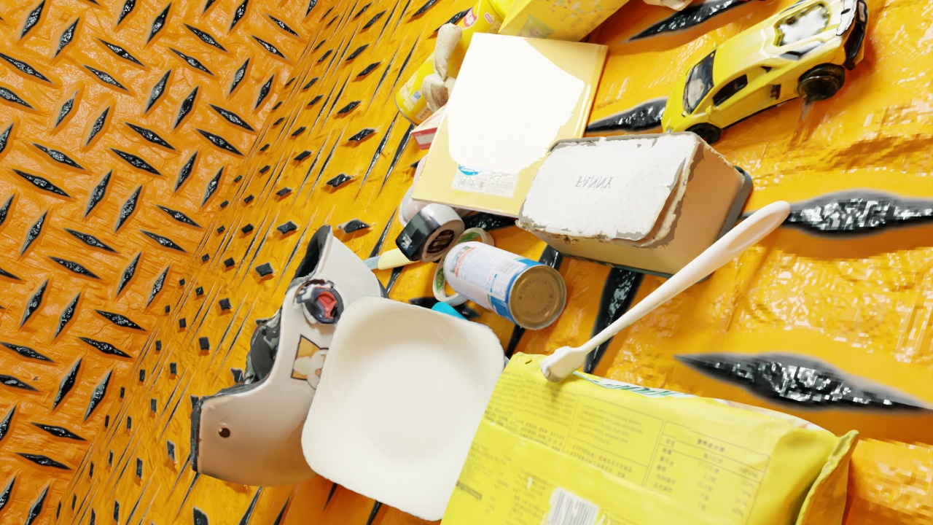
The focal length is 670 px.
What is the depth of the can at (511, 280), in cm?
58.0
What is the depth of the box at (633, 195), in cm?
48.7
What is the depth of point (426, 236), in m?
0.703
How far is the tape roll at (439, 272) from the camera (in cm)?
68.8
